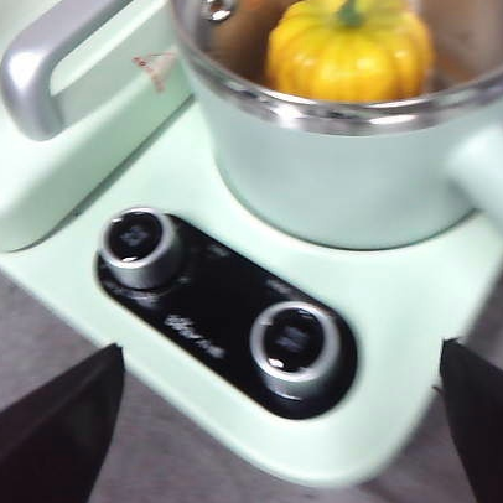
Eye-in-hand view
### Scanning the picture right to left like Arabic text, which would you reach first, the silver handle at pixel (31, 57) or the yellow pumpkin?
the yellow pumpkin

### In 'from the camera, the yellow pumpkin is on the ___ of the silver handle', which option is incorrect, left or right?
left

